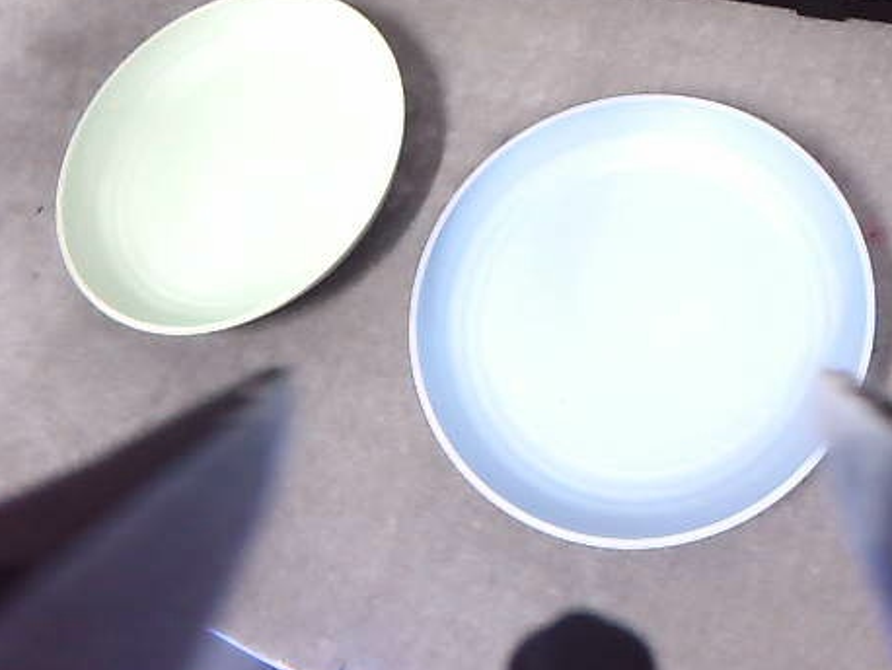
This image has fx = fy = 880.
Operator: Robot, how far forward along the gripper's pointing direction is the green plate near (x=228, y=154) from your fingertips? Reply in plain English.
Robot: In the pointing direction, the distance still to close between the jaws and the green plate near (x=228, y=154) is 35.7 centimeters.
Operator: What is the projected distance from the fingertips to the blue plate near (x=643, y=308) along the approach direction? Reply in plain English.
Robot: The approach depth from the fingertips to the blue plate near (x=643, y=308) is about 24.2 centimeters.
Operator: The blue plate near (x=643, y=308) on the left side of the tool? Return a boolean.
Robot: false
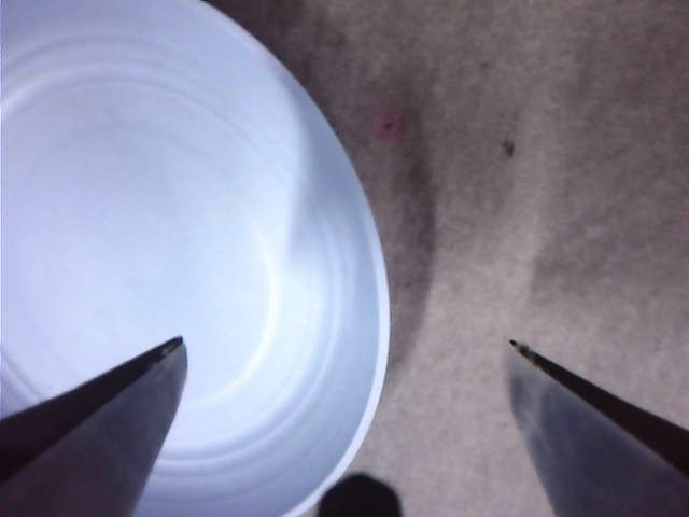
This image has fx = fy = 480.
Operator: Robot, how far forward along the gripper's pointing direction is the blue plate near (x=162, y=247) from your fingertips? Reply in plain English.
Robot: In the pointing direction, the distance still to close between the jaws and the blue plate near (x=162, y=247) is 6.0 centimeters.
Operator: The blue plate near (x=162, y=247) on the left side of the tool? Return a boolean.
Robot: true
